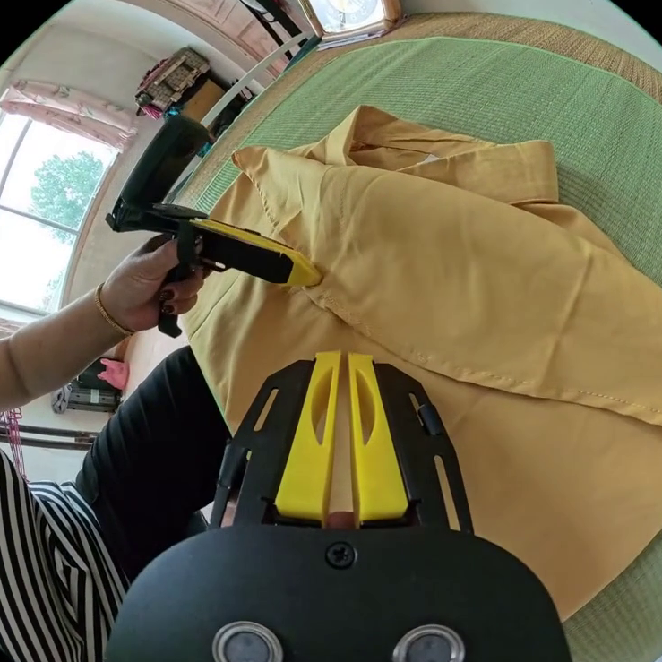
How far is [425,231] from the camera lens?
0.501 feet

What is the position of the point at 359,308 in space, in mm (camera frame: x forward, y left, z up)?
(176, -20, 16)

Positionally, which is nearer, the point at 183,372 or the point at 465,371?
the point at 465,371

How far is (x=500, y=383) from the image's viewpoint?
114 millimetres

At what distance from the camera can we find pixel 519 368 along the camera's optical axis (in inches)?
4.38

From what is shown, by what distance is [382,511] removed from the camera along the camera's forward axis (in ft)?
0.17

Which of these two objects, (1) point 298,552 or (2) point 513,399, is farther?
(2) point 513,399

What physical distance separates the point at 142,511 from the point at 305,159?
47.8 centimetres

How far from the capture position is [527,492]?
8.9 centimetres

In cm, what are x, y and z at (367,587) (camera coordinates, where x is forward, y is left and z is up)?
(3.2, -0.7, -4.9)

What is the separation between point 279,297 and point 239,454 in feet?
0.57

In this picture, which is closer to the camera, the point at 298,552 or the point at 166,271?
the point at 298,552

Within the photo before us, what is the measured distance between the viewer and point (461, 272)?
139 mm

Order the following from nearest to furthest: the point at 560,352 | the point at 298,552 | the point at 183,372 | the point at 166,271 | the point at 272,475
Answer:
the point at 298,552
the point at 272,475
the point at 560,352
the point at 166,271
the point at 183,372

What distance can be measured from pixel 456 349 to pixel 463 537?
0.11 m

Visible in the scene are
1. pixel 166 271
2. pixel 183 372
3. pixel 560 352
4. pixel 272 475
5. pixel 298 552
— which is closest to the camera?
pixel 298 552

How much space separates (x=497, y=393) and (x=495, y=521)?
72 millimetres

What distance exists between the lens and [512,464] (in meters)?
0.10

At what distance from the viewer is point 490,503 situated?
0.317 ft

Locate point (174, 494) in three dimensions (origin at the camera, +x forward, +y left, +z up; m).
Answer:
(0.247, 0.211, -0.207)

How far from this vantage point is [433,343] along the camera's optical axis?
0.14 metres

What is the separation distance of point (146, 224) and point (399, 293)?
20.5 centimetres

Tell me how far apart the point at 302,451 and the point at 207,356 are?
0.23 m
